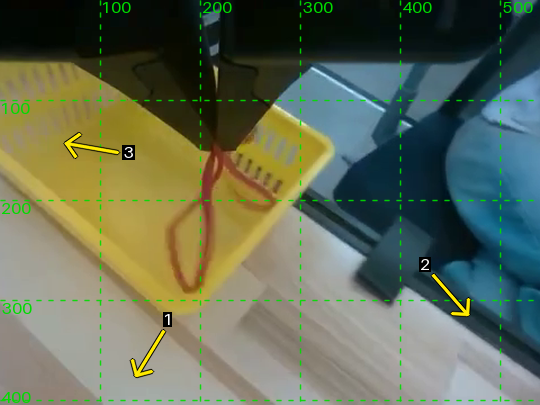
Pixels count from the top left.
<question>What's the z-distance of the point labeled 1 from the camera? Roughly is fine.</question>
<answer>Measured from the camera, the point labeled 1 is 6 inches away.</answer>
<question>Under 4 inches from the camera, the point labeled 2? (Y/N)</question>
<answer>N</answer>
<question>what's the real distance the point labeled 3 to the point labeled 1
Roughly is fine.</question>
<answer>Measured in 3D, the distance from the point labeled 3 to the point labeled 1 is 6 inches.</answer>
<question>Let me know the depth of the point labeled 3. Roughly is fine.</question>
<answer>The point labeled 3 lies at roughly 8 inches from the camera.</answer>
